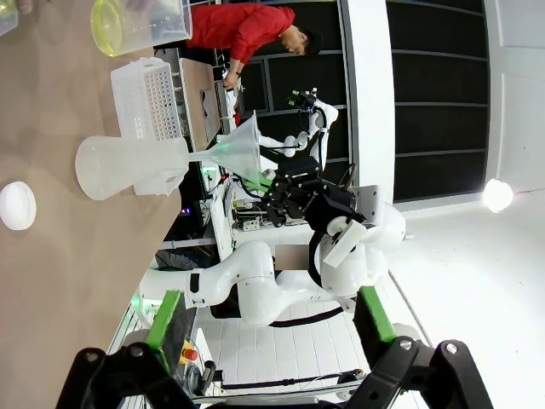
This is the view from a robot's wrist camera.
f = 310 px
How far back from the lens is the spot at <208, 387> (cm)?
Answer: The camera is 101.9 cm from the spot at <208, 387>.
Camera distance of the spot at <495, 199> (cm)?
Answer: Maybe 255.0 cm.
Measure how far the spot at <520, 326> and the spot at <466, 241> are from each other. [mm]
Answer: approx 1808 mm
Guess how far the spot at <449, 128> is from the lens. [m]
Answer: The depth is 4.605 m.
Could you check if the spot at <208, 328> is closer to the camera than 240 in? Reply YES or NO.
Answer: YES
